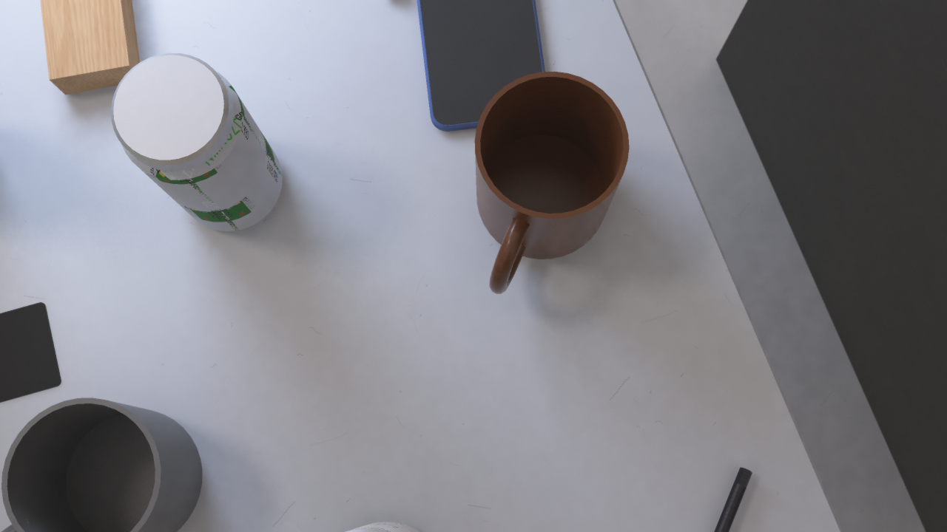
deeper of the surface at (435,13) and the jar located at (197,141): surface at (435,13)
the mug located at (547,167) z-depth (centimetres): 67
estimated 3D distance, the jar located at (197,141) to the mug located at (547,167) (centimetres): 23
estimated 3D distance, the surface at (425,108) to the surface at (488,208) (centimetres): 11
depth difference (the surface at (657,75) farther than the surface at (70,492)) (centimetres): 95
depth at the surface at (488,208) (centimetres): 61
the surface at (250,110) camera distance (centimetres): 69
the surface at (541,94) z-depth (centimetres): 61
